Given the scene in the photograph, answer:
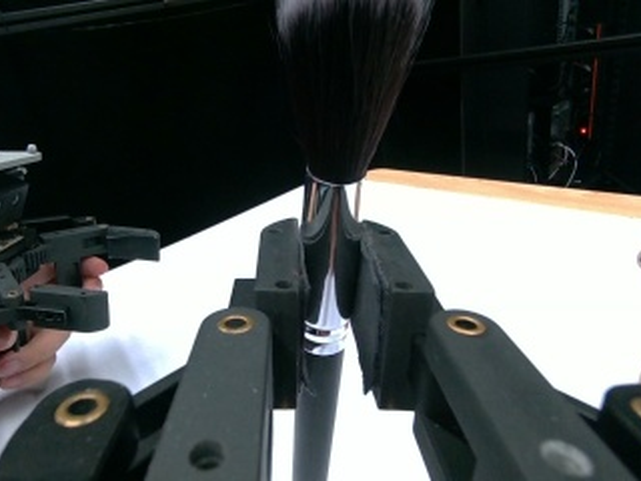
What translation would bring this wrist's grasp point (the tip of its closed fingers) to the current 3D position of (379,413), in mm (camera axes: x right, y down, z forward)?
(33, 91, 135)

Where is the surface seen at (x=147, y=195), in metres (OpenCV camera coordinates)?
(-0.457, -0.119, 1.114)

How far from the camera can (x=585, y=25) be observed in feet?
5.602

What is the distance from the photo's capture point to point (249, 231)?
53.3 cm

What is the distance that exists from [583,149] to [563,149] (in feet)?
0.341

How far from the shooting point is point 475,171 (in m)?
1.491

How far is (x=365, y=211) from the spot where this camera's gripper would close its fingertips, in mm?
418

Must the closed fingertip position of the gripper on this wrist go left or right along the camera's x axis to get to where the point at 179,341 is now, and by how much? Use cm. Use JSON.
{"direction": "left", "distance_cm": 11.6}

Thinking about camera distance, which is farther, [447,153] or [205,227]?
[447,153]

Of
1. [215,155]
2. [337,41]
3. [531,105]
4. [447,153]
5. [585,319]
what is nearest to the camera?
[337,41]

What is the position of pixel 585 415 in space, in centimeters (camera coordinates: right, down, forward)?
(3.7, 2.5, 6.4)

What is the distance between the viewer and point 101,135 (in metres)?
0.999

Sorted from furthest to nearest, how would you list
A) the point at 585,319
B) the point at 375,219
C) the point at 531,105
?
the point at 531,105, the point at 375,219, the point at 585,319

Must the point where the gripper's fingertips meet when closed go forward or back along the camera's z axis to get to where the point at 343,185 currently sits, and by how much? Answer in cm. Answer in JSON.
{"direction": "back", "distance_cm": 2.3}

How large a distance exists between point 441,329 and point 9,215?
1.000 feet

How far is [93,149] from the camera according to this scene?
3.255 feet

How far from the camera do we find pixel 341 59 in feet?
0.239

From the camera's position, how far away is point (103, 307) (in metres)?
0.230

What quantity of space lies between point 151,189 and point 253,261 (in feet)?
2.558

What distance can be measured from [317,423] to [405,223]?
37.1 centimetres

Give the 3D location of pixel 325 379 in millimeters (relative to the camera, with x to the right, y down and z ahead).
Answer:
(1, 35, 111)

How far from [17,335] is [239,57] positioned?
113.3 centimetres

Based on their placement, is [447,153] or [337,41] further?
[447,153]

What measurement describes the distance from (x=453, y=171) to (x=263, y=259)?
4.915 ft

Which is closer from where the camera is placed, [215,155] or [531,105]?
[215,155]

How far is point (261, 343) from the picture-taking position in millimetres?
64

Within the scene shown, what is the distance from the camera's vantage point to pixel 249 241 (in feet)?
1.653
